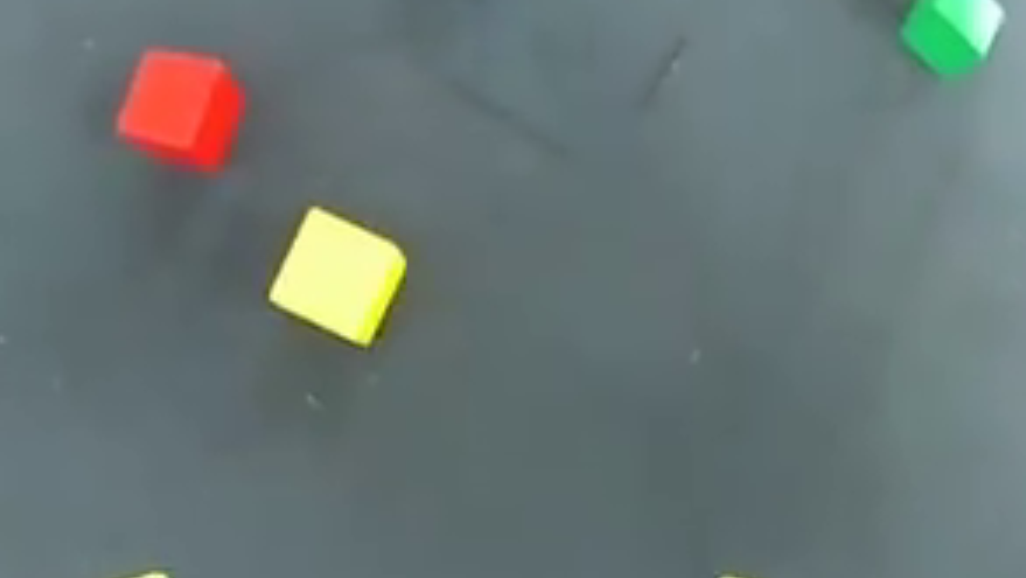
If the red cube seen at [183, 96] were picked up and set down at the yellow cube seen at [341, 271], it would have traveled across the image to the right.
The answer for where the red cube seen at [183, 96] is vertically in the image relative to the yellow cube seen at [341, 271] is up.
